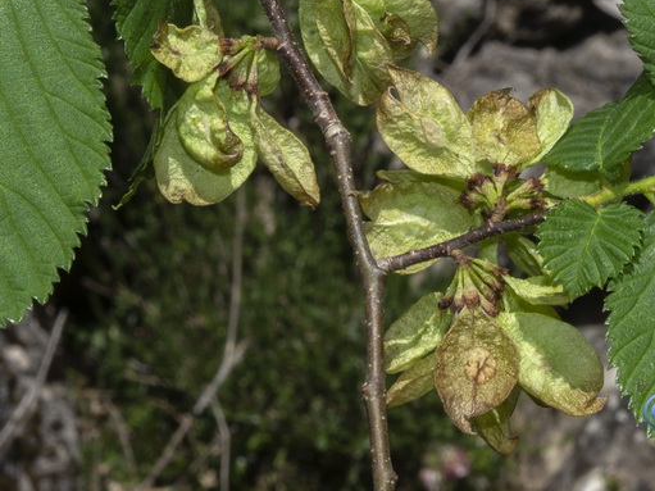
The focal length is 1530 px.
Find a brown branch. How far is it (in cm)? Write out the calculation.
Pixel: (458, 242)
Opposite edges: (380, 267), (544, 214)
Apparent size = √((544 − 380)² + (267 − 214)²) = 172 px
Actual size ≈ 2.7 cm
Distance from the camera = focal length × actual size / apparent size = 1530 × 2.7 / 172 = 24.0 cm
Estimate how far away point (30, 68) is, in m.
0.251
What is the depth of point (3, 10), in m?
0.253
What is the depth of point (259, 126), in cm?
25.8
